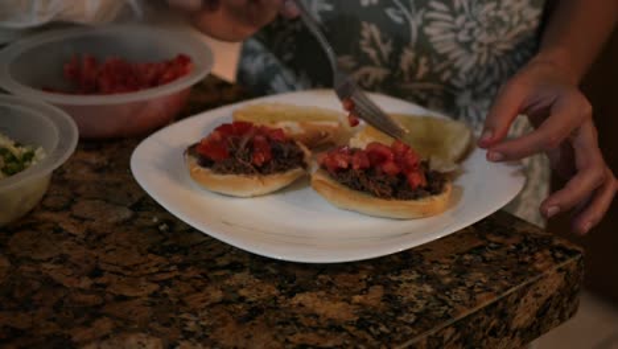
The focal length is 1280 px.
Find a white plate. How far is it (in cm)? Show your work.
Pixel: (300, 204)
Edge pixels: (139, 183), (511, 198)
Size in pixels = sqrt((511 - 139)^2 + (198 - 183)^2) = 372 px
Physical size ≈ 26.7 cm
Distance = focal length * physical size / size in pixels = 1280 * 26.7 / 372 = 91.9 cm
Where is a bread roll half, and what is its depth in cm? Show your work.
Pixel: (378, 204)
Edge pixels: (312, 187), (445, 209)
Size in pixels = sqrt((445 - 312)^2 + (209 - 187)^2) = 135 px
Physical size ≈ 9.6 cm
Distance = focal length * physical size / size in pixels = 1280 * 9.6 / 135 = 91.0 cm
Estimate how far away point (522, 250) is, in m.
0.883
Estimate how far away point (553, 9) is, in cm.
112.5
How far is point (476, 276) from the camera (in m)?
0.849
